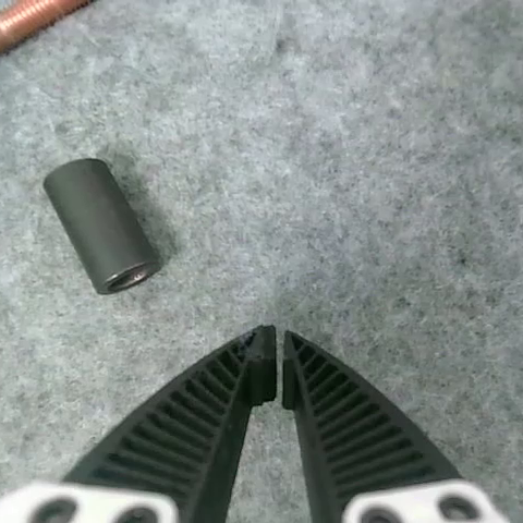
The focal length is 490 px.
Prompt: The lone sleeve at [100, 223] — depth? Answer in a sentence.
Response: The lone sleeve at [100, 223] sits 13.0 centimetres from the camera.

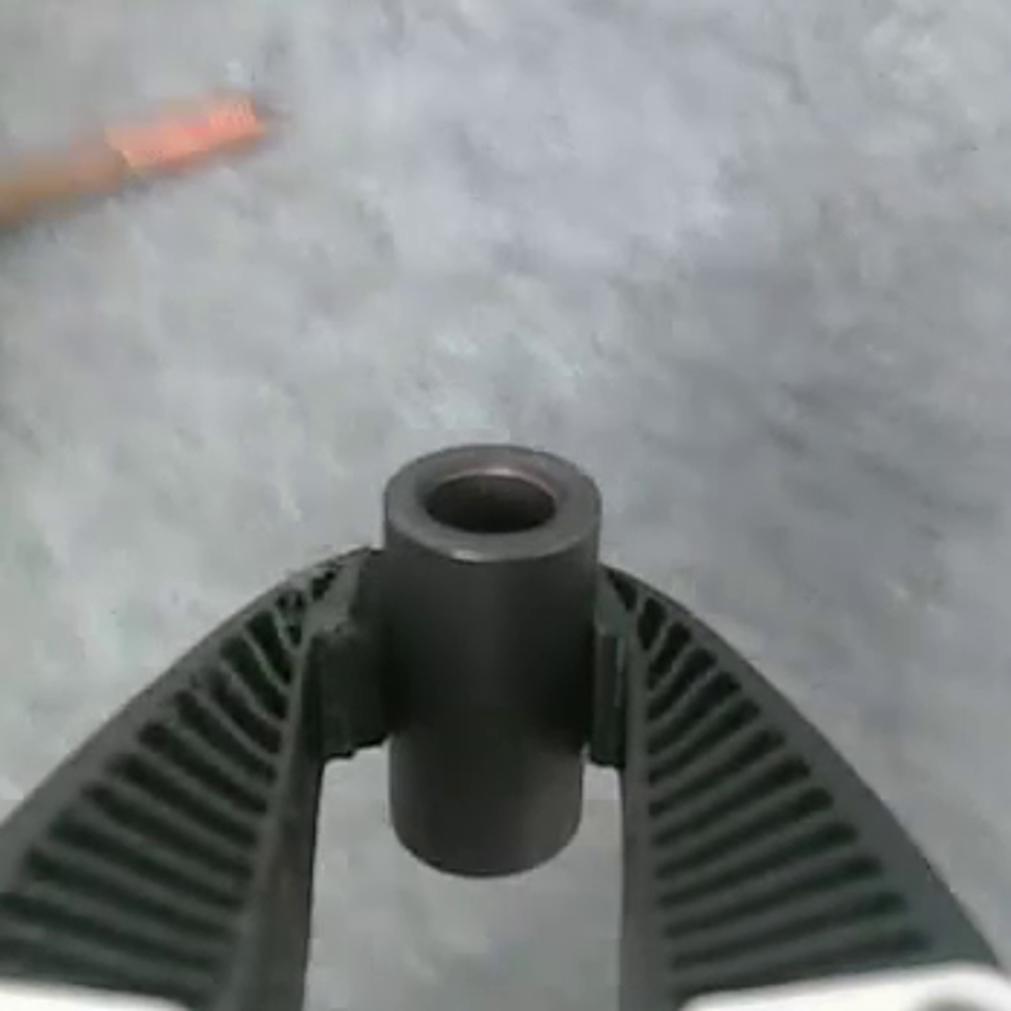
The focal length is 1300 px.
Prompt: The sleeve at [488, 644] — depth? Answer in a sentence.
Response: The sleeve at [488, 644] sits 11.9 centimetres from the camera.

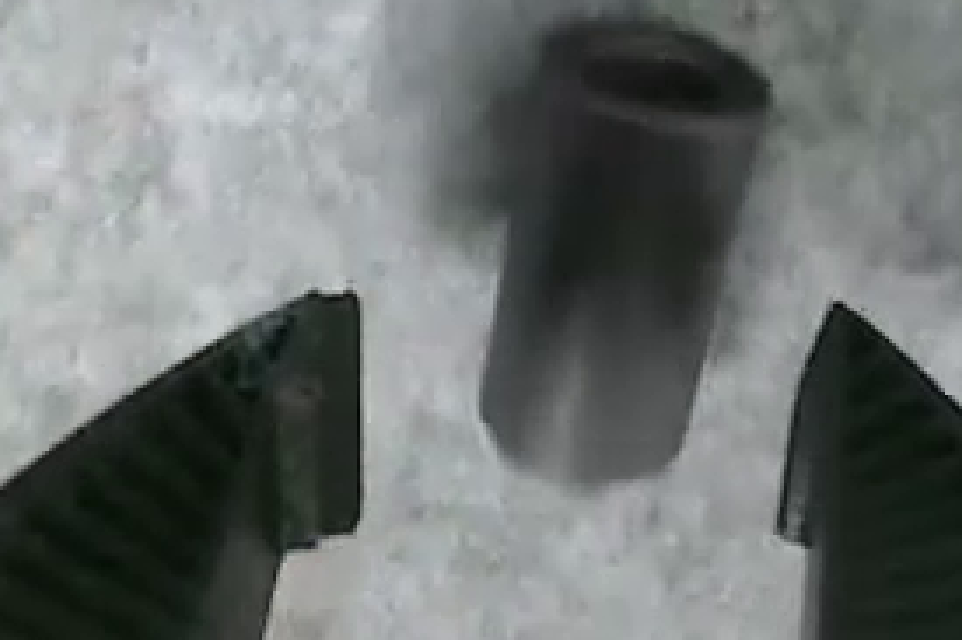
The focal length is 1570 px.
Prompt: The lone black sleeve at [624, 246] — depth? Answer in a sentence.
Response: The lone black sleeve at [624, 246] sits 11.8 centimetres from the camera.

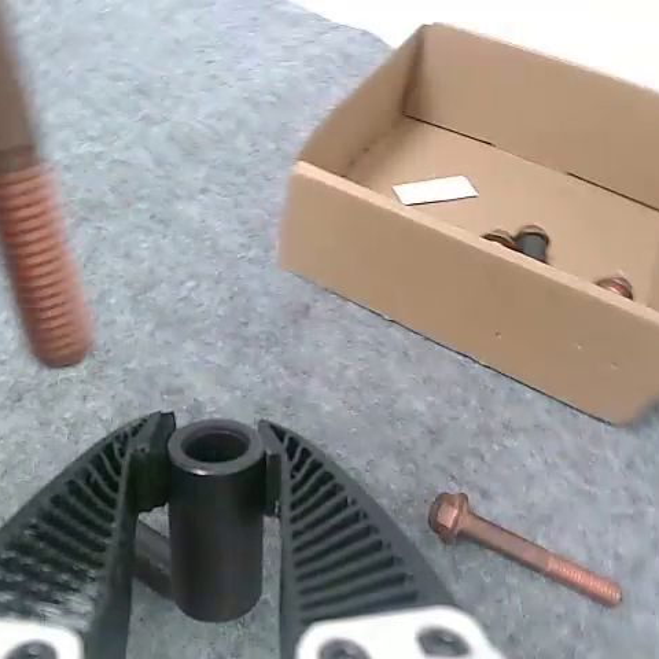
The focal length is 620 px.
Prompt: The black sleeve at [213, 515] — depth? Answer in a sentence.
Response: The black sleeve at [213, 515] sits 12.0 centimetres from the camera.

